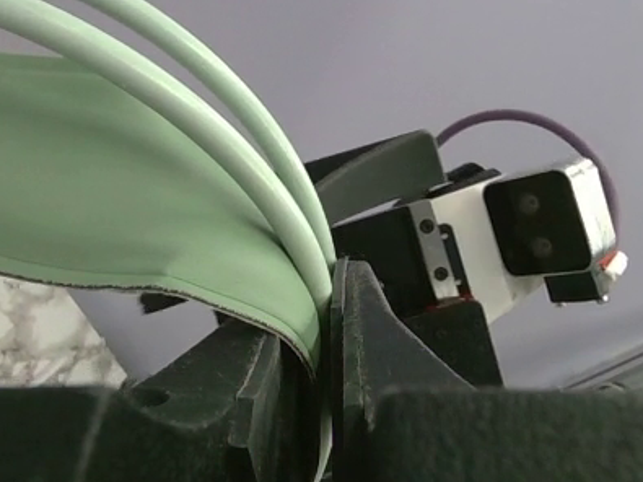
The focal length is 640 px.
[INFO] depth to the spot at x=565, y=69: 73.7 cm
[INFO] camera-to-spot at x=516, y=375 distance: 89.9 cm
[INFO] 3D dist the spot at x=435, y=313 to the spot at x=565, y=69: 59.2 cm
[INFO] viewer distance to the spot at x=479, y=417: 3.3 cm
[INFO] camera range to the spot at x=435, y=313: 25.3 cm
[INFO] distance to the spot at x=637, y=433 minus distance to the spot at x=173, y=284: -6.8 cm
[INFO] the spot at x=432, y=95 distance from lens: 76.9 cm
